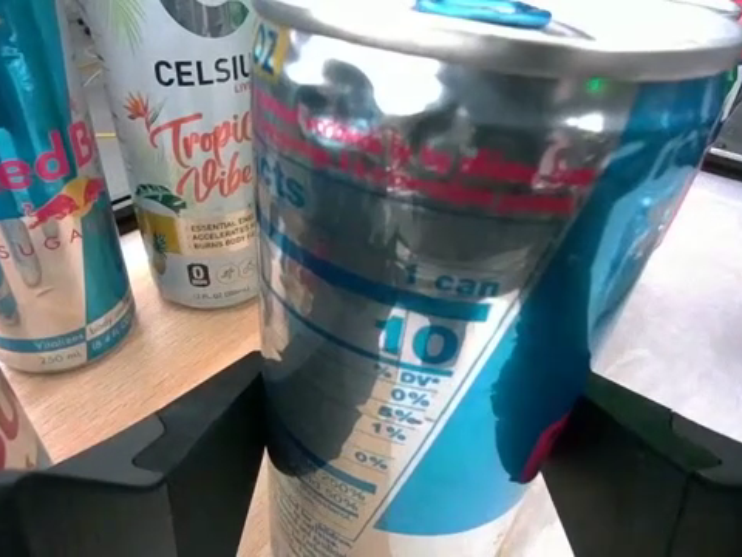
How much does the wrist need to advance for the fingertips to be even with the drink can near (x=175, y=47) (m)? 0.06
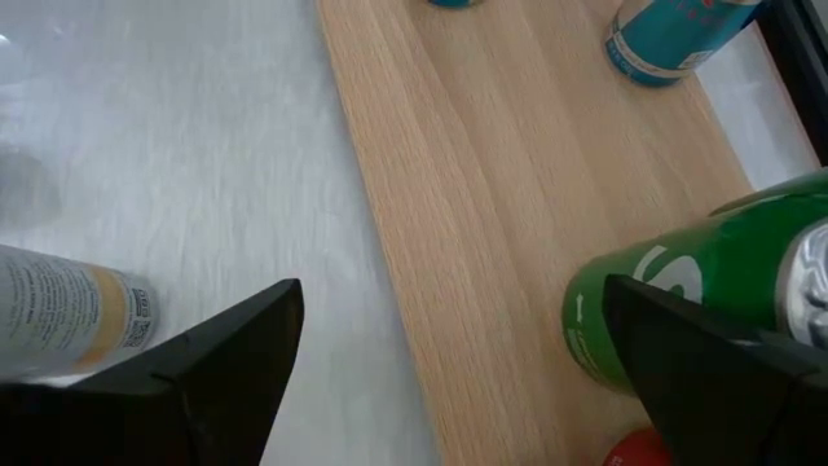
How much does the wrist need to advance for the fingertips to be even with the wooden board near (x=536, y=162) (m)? 0.12
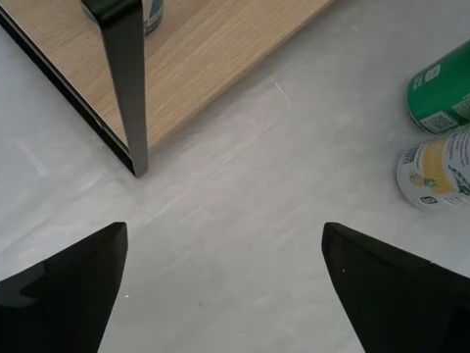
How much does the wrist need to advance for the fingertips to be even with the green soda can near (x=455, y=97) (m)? 0.15
